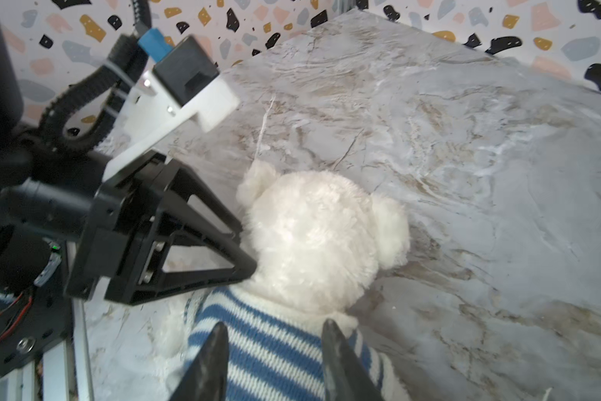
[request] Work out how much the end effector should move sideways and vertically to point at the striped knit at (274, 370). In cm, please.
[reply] 0.1 cm right and 6.7 cm down
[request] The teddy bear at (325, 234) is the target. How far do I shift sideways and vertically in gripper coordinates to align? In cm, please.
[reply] 3.8 cm right and 2.6 cm down
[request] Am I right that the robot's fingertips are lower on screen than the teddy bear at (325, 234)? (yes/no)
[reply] yes
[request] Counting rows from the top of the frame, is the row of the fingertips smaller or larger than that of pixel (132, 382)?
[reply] smaller
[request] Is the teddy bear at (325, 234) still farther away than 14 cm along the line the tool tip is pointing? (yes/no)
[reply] no
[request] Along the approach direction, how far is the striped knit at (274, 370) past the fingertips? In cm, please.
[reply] about 2.6 cm
